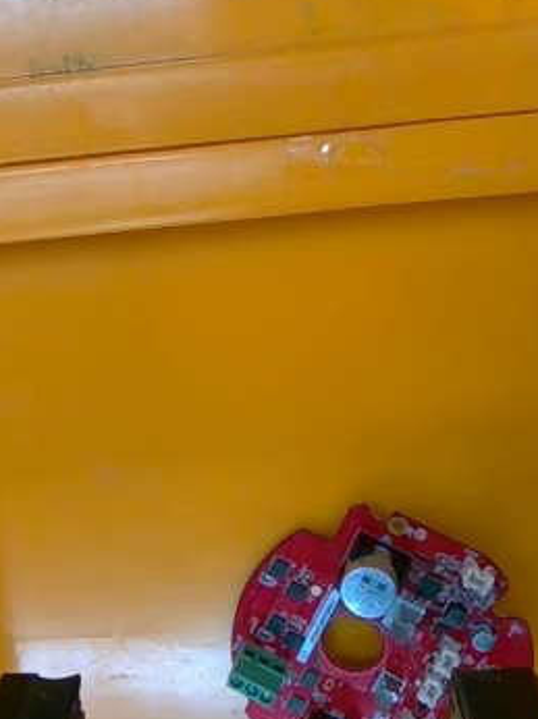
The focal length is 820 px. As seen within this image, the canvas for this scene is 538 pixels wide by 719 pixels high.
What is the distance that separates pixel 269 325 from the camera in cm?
23.3

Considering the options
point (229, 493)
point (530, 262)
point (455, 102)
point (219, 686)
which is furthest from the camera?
point (219, 686)

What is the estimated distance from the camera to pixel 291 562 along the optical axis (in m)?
0.253

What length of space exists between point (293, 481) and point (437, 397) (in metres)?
0.049

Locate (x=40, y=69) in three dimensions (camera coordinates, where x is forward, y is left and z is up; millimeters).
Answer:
(215, 61, 78)

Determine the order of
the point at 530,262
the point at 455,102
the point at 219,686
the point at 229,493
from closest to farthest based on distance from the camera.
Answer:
the point at 455,102 → the point at 530,262 → the point at 229,493 → the point at 219,686

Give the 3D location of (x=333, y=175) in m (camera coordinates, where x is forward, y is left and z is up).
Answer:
(0.157, -0.012, 0.036)

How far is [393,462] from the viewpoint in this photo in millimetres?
244

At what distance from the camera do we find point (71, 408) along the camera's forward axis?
24.4cm

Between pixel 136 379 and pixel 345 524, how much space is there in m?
0.076

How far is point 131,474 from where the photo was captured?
25.0 centimetres

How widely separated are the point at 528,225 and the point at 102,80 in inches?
4.87

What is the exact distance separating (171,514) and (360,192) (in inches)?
5.25

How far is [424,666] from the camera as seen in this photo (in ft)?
0.819

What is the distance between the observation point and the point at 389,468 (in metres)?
0.245

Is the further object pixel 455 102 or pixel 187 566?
pixel 187 566

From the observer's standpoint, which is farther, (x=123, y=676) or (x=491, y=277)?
(x=123, y=676)

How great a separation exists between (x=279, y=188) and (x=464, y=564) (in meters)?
0.136

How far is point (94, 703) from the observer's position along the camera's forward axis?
0.908ft

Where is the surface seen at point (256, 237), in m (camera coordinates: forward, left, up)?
(0.225, 0.003, 0.034)

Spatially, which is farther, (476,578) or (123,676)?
(123,676)

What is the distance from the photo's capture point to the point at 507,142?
153mm

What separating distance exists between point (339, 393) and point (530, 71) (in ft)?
0.371
